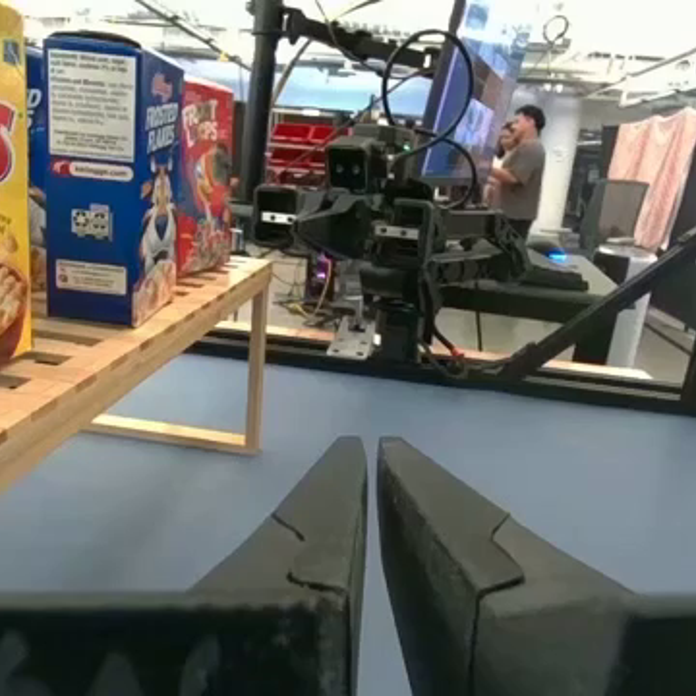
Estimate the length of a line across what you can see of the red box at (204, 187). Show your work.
True size ~ 11.3 cm
Edges: (203, 270), (206, 82)
Size in the image = sqrt((206 - 203)**2 + (270 - 82)**2) = 188 px
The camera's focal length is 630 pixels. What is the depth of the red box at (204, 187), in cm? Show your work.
Distance from the camera = focal length * true size / size in the image = 630 * 11.3 / 188 = 37.9 cm
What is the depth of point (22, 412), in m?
0.19
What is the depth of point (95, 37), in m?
0.25
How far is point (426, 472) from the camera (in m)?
0.09
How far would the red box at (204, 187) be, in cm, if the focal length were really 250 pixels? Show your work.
Distance from the camera = focal length * true size / size in the image = 250 * 11.3 / 188 = 15.0 cm
